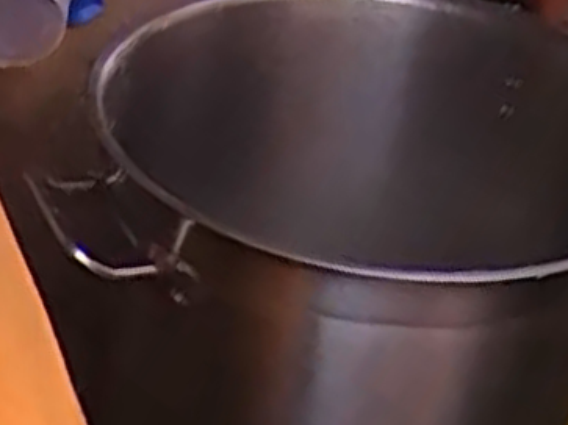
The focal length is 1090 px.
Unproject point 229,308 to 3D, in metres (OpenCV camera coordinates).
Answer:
(-0.027, 0.047, 0.538)

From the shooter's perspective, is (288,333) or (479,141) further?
(479,141)

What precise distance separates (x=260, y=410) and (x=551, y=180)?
0.303 m

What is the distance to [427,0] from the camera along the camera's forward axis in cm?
72.8

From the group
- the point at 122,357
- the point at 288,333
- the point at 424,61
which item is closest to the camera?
the point at 288,333

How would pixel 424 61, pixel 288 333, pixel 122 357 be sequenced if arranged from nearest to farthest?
pixel 288 333
pixel 122 357
pixel 424 61

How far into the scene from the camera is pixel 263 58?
31.46 inches

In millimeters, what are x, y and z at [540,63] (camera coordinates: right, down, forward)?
(154, -91, 707)

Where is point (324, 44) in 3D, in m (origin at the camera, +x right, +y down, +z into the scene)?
(0.027, -0.117, 0.782)

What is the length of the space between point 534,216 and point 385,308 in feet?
1.038

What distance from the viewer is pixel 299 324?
1.712 feet

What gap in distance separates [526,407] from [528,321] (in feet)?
0.335

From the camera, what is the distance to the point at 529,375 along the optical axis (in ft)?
1.966

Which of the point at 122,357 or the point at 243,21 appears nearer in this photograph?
the point at 122,357

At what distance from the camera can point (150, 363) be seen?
1.925ft

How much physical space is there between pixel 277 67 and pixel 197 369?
0.997 feet

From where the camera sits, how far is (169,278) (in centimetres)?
54.6

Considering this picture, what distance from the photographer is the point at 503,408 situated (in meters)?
0.600

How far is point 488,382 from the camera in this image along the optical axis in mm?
566

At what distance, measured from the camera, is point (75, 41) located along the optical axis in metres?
1.230

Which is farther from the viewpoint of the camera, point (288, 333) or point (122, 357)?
point (122, 357)

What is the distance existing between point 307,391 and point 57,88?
0.798 metres

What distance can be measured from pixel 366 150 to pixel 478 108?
0.308 ft
